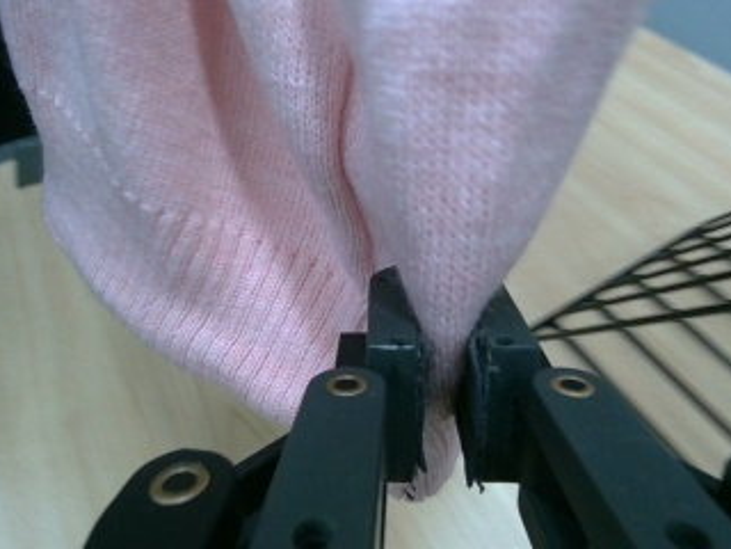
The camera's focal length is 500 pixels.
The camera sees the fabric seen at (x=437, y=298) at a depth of 83 millimetres.
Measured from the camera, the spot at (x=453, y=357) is 89 millimetres away.
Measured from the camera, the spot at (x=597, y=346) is 266 millimetres away.
